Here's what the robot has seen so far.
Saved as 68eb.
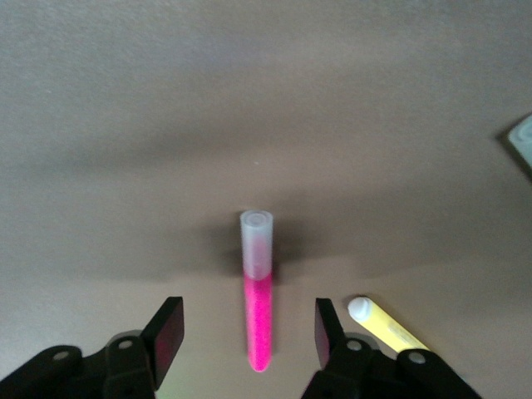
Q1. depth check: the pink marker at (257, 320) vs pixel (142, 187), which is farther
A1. The pink marker at (257, 320).

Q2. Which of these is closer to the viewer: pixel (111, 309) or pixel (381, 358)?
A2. Pixel (381, 358).

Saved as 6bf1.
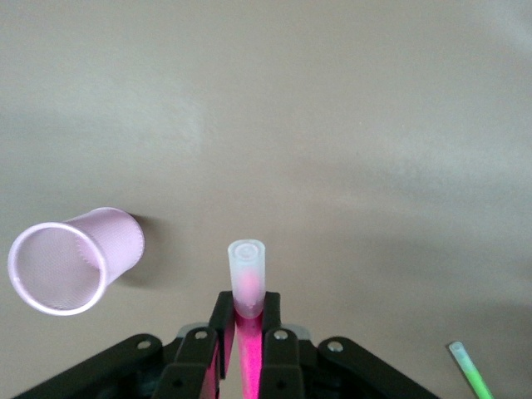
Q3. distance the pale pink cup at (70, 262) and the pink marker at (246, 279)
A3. About 31.2 cm.

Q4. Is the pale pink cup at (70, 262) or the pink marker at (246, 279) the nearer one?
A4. The pink marker.

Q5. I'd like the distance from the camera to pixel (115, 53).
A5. About 35.0 cm.

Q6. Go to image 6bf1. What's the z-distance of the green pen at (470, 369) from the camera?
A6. About 39.9 cm.

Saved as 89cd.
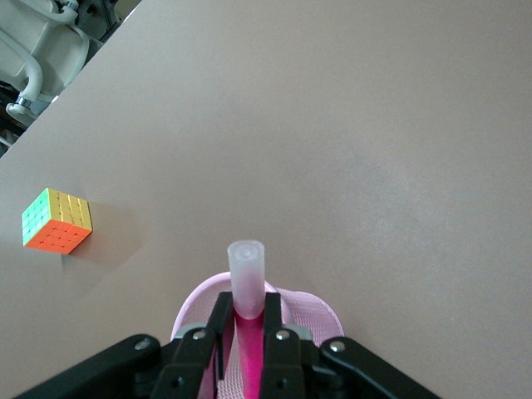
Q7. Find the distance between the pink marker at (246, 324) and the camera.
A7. About 15.3 cm.

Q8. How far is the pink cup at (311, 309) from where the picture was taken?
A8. About 22.9 cm.

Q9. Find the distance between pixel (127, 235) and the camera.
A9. About 41.1 cm.

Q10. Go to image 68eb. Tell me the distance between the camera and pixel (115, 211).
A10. About 16.5 cm.

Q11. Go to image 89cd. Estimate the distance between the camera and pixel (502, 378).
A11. About 19.4 cm.

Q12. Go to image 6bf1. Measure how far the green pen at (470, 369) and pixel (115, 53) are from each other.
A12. About 56.3 cm.

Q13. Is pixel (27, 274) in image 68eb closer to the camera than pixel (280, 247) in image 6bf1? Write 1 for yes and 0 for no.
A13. 1

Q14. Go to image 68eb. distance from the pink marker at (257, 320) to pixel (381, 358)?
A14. About 9.4 cm.

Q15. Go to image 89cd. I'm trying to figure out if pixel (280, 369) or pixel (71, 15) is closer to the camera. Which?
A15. Pixel (280, 369).

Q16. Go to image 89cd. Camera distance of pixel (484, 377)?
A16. About 19.8 cm.

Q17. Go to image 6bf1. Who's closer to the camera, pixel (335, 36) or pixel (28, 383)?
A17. Pixel (335, 36).

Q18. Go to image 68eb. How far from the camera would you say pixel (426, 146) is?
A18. About 13.8 cm.

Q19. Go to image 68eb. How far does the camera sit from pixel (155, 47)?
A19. About 12.0 cm.

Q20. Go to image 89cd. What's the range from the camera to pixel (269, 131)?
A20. About 34.7 cm.

